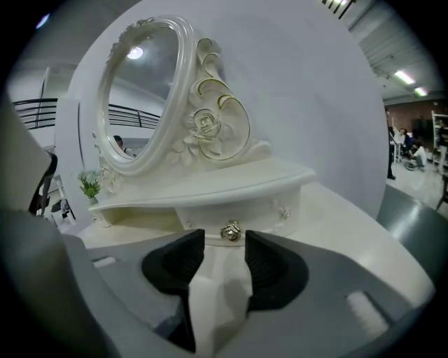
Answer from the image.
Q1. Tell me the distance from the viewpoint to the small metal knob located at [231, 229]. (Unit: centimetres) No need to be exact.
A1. 12 centimeters

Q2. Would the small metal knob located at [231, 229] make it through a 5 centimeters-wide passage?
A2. yes

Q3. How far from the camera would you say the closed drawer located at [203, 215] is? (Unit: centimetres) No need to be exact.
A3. 13 centimeters

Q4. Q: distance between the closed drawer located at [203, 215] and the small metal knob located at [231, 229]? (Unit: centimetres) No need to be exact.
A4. 4 centimeters

